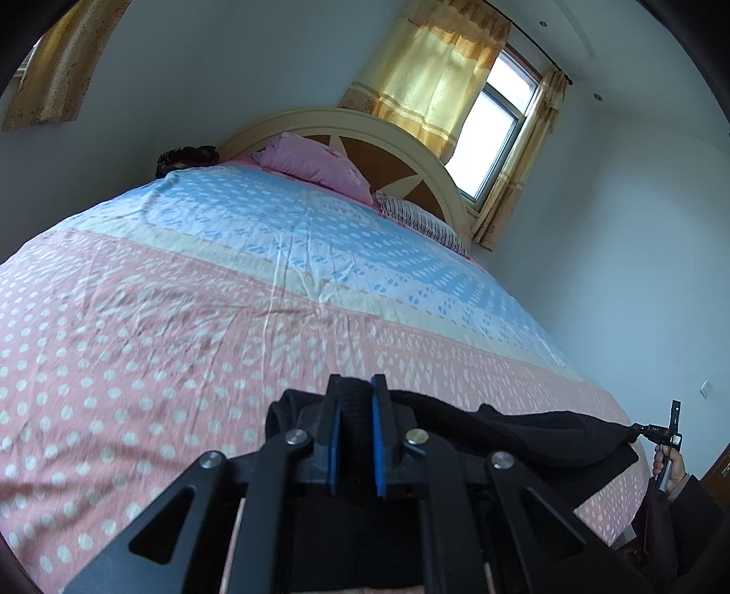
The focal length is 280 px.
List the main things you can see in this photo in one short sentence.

There is a bed with pillows, a window with curtains, a piece of black fabric, gripper jaws, and a hand holding a device.

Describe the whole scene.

This is a bedroom seen at a tilt, with a large bed covered in a pink and blue patterned cover. Gripper jaws in the foreground are holding a dark piece of fabric, and a hand at the right holds another device at the fabric's far end. Behind the bed are a curved headboard, pale walls and a window with yellowish curtains.

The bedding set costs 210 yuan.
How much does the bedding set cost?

210 yuan

Quick one: depth of pixel column 258, row 141?

1.406 m.

Which one is less deep in the scene, pixel column 536, row 254 or pixel column 382, row 255?

Pixel column 382, row 255.

Tell me by how much the bed seen at column 183, row 320 is farther from the camera than pixel column 343, row 432.

0.117 m.

Work out how far pixel column 517, row 216 is from the camera's viewpoint.

1.980 m.

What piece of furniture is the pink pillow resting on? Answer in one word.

Bed

